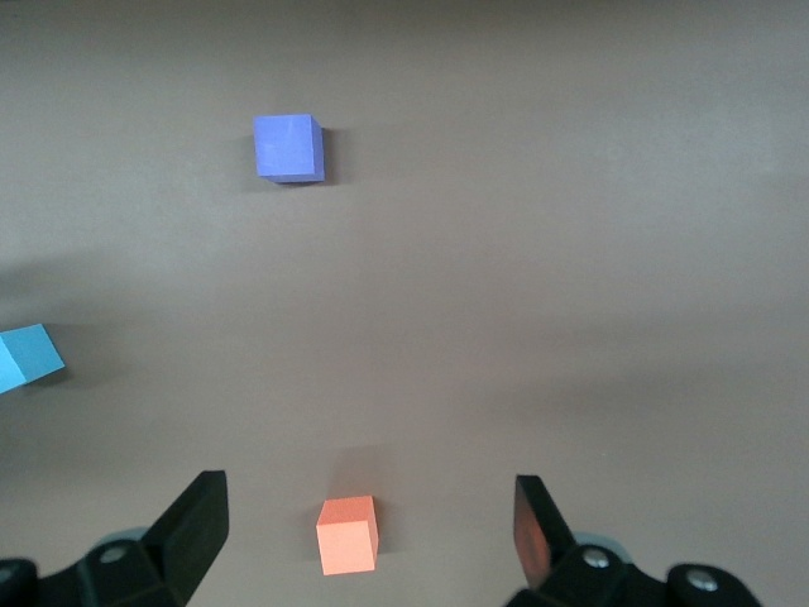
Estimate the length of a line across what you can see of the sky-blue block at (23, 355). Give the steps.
True span ≈ 6.0 cm
Edges: (14, 330), (33, 380)
Apparent span = √((33 - 14)² + (380 - 330)²) = 53 px
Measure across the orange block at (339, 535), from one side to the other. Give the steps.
True span ≈ 6.8 cm
Edges: (318, 538), (376, 532)
Apparent span = √((376 - 318)² + (538 - 532)²) = 58 px
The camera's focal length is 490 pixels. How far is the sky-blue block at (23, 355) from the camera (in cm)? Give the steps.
Depth = focal length · true span / apparent span = 490 · 6.0 / 53 = 55.5 cm
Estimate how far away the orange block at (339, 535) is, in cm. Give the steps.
Depth = focal length · true span / apparent span = 490 · 6.8 / 58 = 57.4 cm
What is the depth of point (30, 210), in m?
0.569
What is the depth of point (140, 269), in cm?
57.8
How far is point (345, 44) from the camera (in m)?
0.544
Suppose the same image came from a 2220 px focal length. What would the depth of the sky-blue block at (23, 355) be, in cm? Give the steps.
Depth = focal length · true span / apparent span = 2220 · 6.0 / 53 = 251.3 cm
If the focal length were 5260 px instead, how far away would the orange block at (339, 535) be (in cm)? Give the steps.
Depth = focal length · true span / apparent span = 5260 · 6.8 / 58 = 616.7 cm
